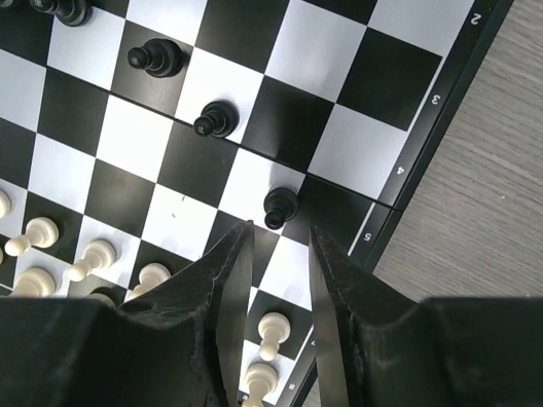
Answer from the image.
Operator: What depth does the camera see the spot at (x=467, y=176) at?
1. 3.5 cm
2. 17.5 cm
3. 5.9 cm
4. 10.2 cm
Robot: 2.
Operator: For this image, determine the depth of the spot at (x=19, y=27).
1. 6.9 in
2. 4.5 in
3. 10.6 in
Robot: 1.
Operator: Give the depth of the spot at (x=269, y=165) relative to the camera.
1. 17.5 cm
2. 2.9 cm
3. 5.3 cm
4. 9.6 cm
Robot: 1.
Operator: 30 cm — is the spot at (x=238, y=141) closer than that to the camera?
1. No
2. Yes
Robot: 2.
